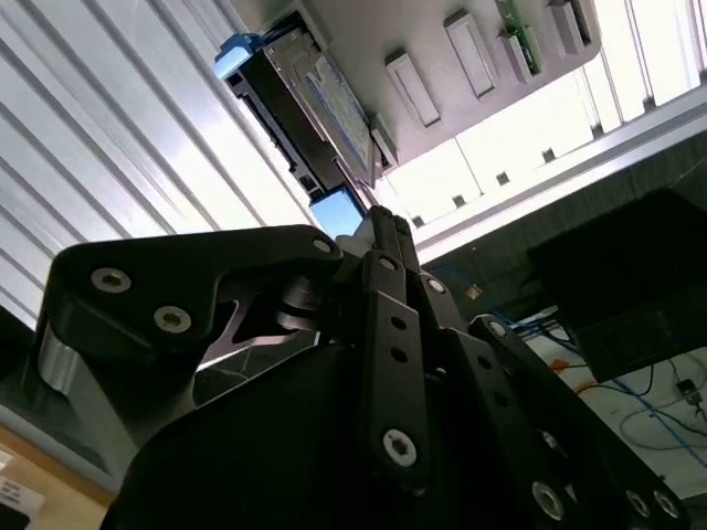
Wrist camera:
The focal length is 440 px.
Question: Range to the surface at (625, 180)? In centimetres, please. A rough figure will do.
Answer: Estimated at 117 centimetres.

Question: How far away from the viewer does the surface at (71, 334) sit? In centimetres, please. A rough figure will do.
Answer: About 7 centimetres.

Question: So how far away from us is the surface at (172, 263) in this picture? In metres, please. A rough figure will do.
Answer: Roughly 0.09 metres from the viewpoint.

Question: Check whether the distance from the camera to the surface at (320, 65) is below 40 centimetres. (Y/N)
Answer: Y

